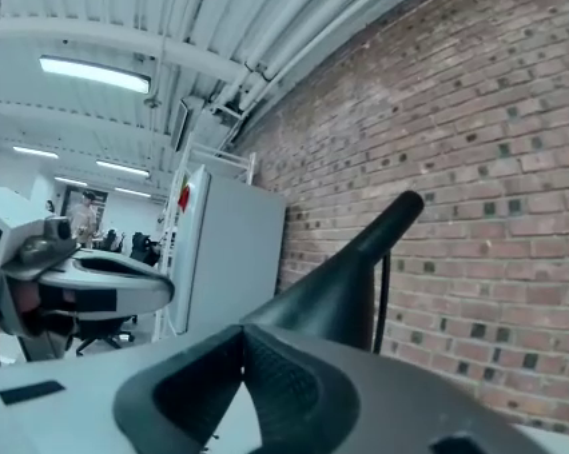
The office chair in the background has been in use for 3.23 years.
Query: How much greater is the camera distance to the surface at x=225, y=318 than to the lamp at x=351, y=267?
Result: 0.748 metres
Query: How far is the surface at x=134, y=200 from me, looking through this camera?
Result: 3.423 metres
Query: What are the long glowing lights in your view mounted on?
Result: Ceiling
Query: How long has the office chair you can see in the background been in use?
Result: 3.23 years
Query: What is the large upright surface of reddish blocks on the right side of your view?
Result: Wall
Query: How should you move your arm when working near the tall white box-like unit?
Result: Move slowly and keep a clear gap so you don't knock into its side.
